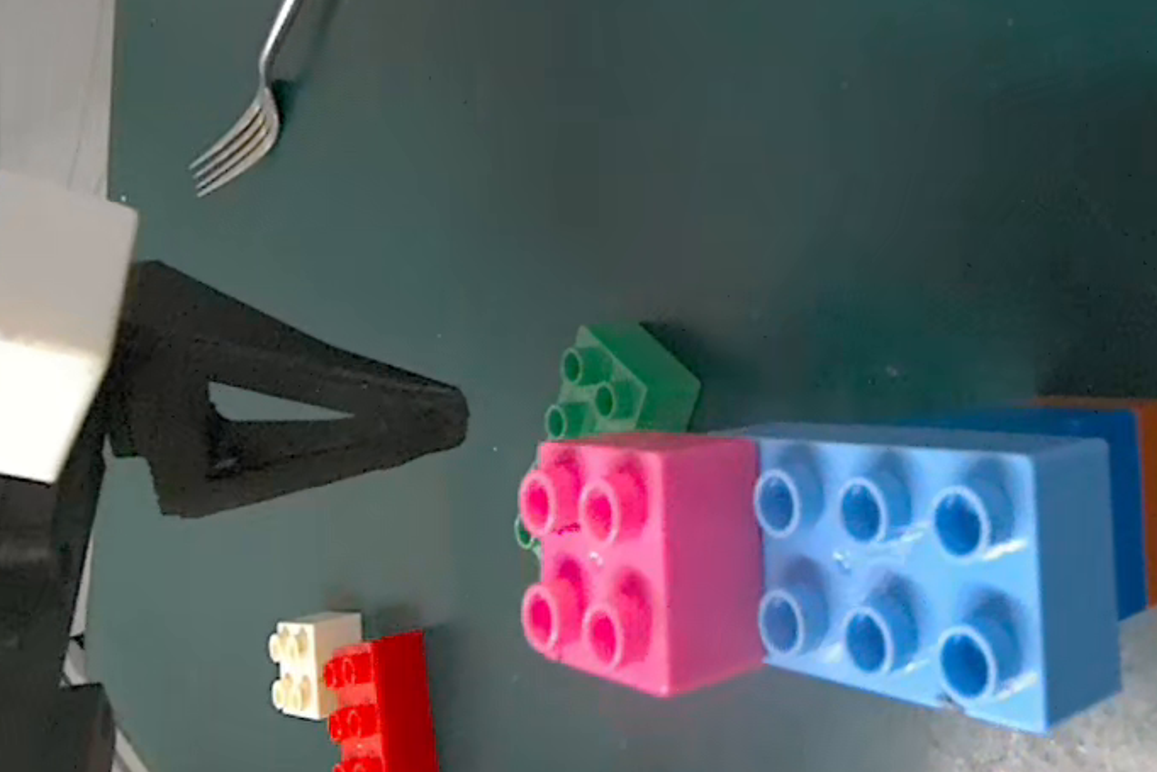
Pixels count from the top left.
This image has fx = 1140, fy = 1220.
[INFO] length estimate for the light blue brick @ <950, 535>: 4.9 cm
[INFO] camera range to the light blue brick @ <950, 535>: 14.8 cm
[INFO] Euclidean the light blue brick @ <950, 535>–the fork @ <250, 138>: 45.6 cm
